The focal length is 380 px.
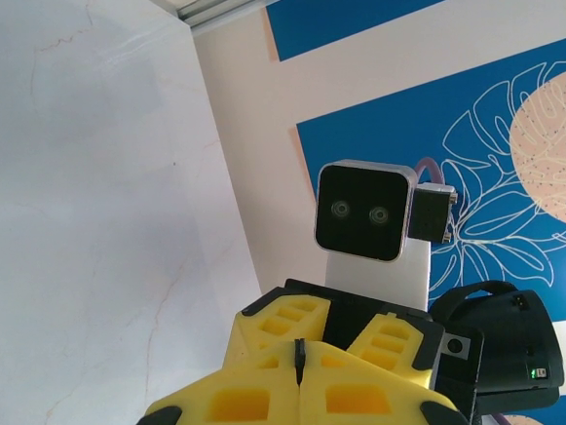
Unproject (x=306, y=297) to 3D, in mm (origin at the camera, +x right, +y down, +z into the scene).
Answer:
(10, 38, 168)

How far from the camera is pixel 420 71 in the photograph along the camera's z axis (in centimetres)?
60.6

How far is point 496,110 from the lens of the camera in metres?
0.58

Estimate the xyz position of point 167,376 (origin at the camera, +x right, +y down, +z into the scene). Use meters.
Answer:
(-0.125, 0.177, 0.413)

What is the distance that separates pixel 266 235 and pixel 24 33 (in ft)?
1.52

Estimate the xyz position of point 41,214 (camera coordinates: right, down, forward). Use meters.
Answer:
(-0.201, 0.002, 0.323)

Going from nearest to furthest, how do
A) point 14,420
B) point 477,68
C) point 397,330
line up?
1. point 397,330
2. point 14,420
3. point 477,68

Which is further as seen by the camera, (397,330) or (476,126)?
(476,126)

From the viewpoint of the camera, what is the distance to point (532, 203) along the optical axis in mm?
577

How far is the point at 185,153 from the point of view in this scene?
0.55m

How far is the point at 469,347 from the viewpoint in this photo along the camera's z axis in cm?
16.6

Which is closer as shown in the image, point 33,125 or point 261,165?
point 33,125

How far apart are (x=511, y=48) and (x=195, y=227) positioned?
0.54 metres

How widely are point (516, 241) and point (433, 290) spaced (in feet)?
0.50

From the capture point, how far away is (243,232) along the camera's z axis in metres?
0.67

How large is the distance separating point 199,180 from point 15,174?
276mm

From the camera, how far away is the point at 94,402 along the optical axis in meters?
0.33

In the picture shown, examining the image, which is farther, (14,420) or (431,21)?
(431,21)

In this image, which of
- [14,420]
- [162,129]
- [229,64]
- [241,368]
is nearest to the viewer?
[241,368]

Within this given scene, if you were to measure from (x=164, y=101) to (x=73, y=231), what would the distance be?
10.00 inches

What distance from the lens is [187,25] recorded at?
0.65 m

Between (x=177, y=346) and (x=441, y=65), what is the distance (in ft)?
1.83

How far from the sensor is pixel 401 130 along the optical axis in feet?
2.05
